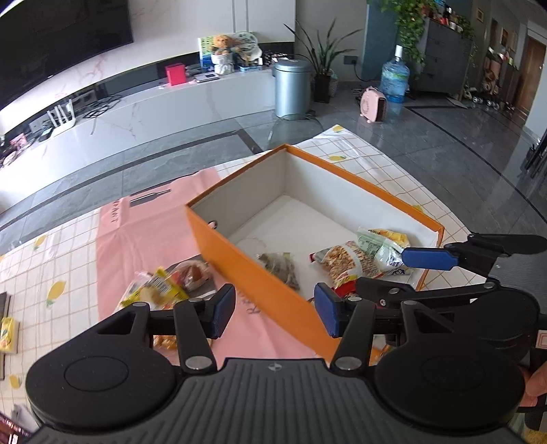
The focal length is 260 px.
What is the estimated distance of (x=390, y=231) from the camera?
1.133ft

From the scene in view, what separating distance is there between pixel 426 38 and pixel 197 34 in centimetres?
211.9

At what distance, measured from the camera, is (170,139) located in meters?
1.502

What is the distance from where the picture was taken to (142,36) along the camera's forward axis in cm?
113.8

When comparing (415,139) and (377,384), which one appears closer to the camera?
(377,384)

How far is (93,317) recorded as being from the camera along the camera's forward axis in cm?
32.4

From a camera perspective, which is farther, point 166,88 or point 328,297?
point 166,88

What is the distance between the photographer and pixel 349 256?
0.345 metres

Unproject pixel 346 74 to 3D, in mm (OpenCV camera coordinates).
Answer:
(693, -1489, 2062)

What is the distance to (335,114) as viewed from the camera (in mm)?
1729

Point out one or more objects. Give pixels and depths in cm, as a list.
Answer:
- pink sheet (137, 239): 43.1 cm

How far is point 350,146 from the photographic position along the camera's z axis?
64.1 centimetres

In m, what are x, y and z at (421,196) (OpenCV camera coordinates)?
(0.338, -0.073, 0.513)

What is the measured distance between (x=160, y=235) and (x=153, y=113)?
1334mm

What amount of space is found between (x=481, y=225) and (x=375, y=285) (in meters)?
1.307

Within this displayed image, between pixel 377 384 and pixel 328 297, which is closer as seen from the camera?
pixel 377 384

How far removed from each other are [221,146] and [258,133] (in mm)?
262

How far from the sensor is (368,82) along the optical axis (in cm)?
218.1
